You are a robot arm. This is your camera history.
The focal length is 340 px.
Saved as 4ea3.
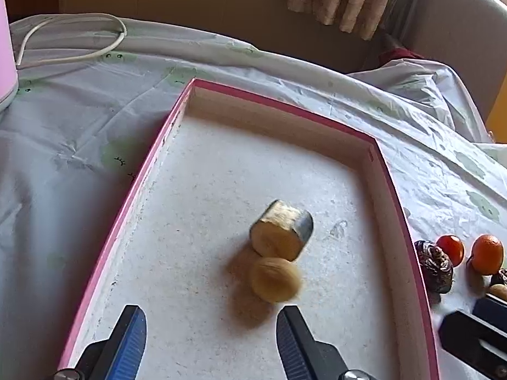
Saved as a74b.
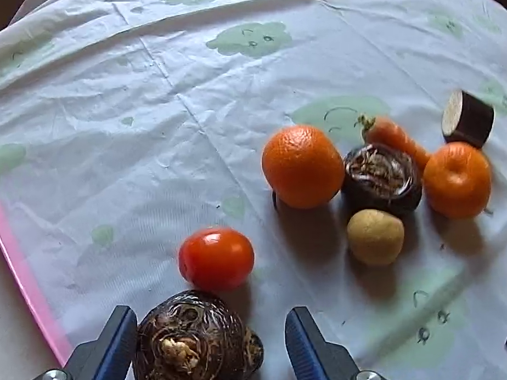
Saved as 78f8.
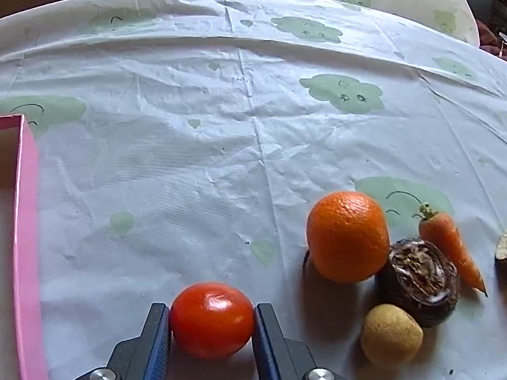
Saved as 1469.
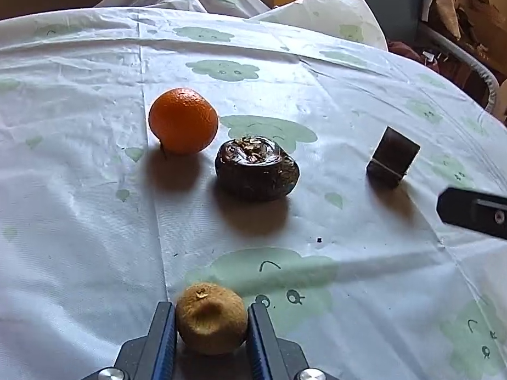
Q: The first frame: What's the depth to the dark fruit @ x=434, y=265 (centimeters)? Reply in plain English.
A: The camera is 21.0 centimeters from the dark fruit @ x=434, y=265.
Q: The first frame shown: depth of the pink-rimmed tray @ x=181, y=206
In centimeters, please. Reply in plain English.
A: Close to 22.0 centimeters.
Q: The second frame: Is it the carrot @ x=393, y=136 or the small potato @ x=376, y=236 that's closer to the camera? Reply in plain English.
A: The small potato is the nearer one.
